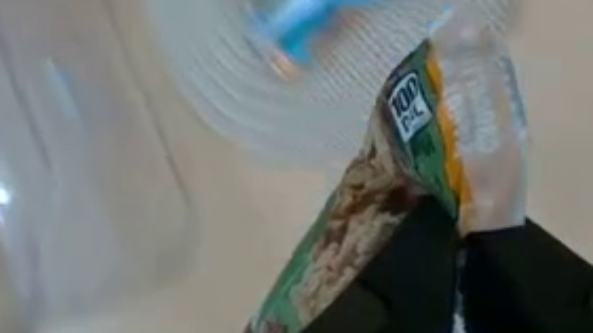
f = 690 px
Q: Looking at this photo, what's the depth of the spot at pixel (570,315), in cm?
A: 6.4 centimeters
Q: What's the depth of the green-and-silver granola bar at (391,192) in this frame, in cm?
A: 11.0 centimeters
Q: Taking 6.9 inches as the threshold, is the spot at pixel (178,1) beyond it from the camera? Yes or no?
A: yes
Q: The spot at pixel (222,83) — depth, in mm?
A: 343 millimeters
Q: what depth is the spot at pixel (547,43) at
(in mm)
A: 263 millimeters
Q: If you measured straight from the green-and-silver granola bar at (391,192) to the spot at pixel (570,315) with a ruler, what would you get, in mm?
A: 49 millimeters
